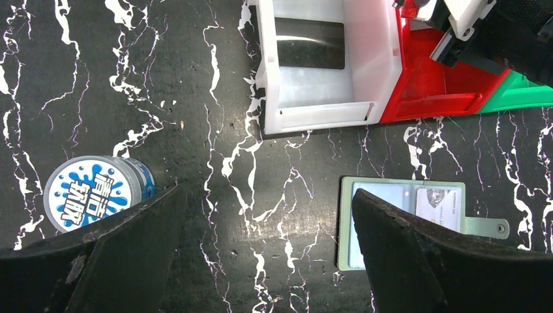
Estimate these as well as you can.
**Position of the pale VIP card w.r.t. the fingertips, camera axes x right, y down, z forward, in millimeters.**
[197, 32, 176]

